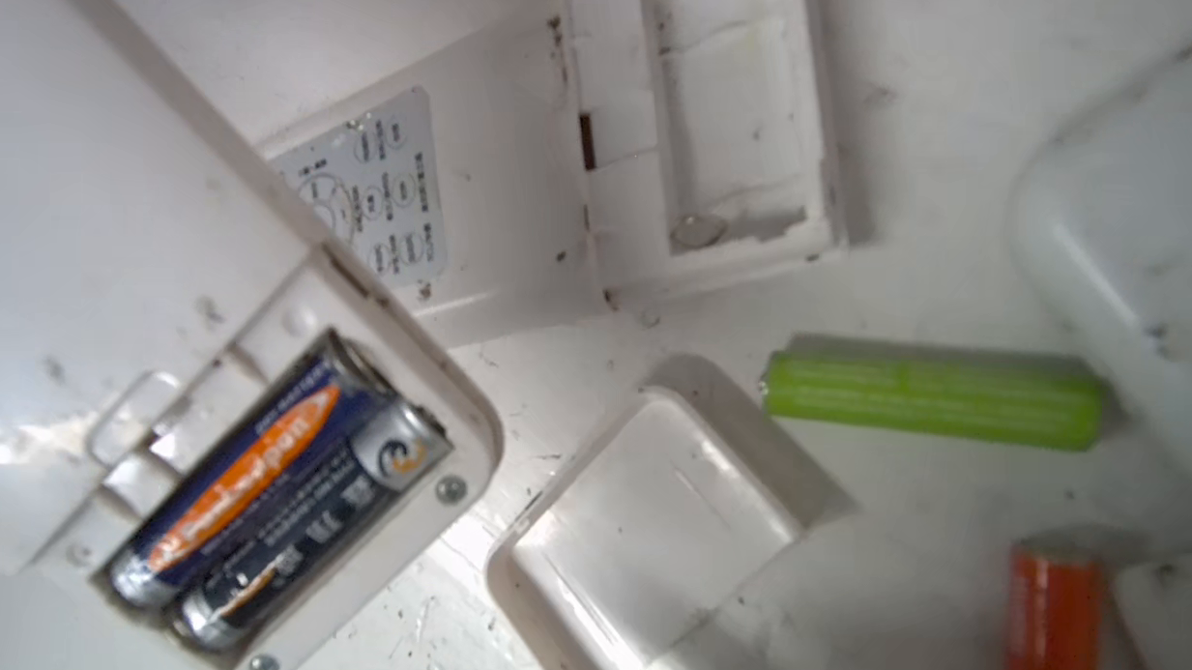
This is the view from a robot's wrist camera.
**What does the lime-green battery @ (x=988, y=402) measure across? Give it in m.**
0.010 metres

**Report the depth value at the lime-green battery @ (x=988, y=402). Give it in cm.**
9.3 centimetres

